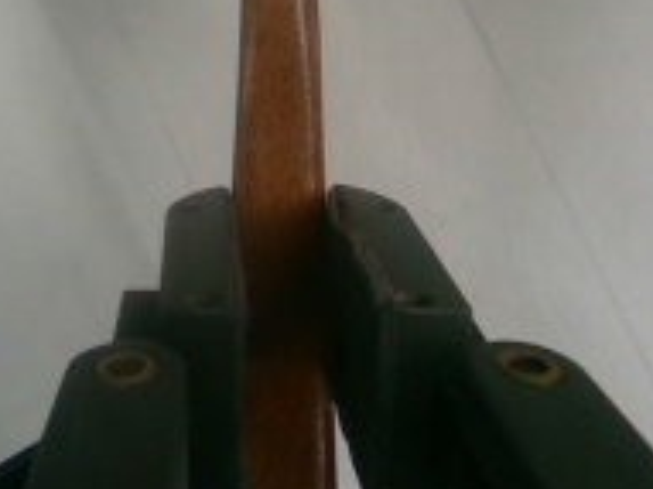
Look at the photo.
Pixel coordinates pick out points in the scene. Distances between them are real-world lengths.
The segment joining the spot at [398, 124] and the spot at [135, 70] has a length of 7.4 centimeters.
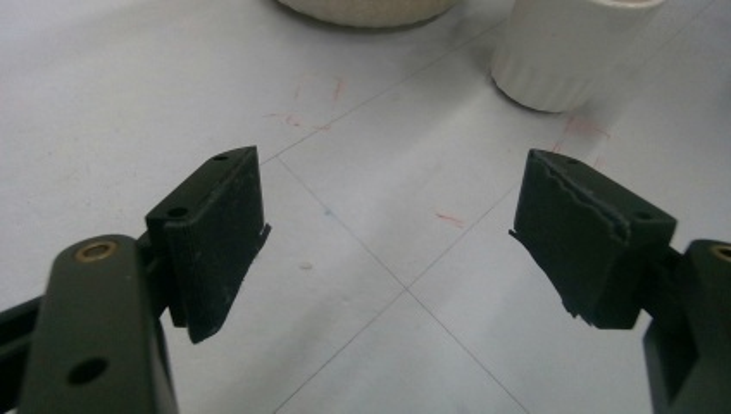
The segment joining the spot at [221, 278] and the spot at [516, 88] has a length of 19.3 centimeters.
